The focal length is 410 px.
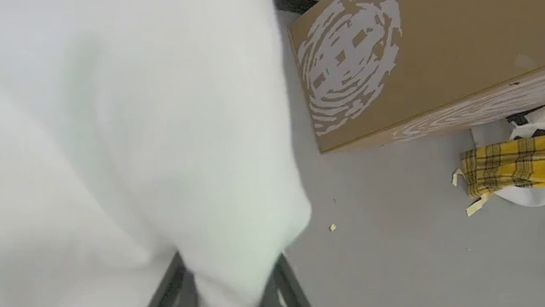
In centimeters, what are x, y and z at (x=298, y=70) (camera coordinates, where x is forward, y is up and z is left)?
(74.5, 14.3, -4.3)

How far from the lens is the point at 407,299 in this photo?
29.68 inches

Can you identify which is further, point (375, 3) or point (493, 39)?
point (375, 3)

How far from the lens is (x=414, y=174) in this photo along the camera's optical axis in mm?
871

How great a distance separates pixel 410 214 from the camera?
2.719 ft

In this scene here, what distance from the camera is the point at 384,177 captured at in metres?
0.81

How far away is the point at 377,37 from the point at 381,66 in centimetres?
4.3

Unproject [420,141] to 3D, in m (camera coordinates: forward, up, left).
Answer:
(0.920, 0.024, -0.314)

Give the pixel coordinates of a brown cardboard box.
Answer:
[497,16]

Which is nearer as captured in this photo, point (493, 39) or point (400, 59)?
point (493, 39)

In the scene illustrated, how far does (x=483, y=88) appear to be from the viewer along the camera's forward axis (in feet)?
1.80

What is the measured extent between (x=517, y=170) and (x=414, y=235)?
0.29m

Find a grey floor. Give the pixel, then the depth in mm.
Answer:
[446, 305], 824 mm

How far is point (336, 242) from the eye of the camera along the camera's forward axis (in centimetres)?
68.1

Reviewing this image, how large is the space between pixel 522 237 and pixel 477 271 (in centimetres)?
25.3

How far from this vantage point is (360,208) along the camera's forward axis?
29.18 inches

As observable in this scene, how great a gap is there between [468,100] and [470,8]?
112 millimetres

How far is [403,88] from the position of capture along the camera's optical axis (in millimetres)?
617

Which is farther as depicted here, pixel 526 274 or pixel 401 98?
pixel 526 274
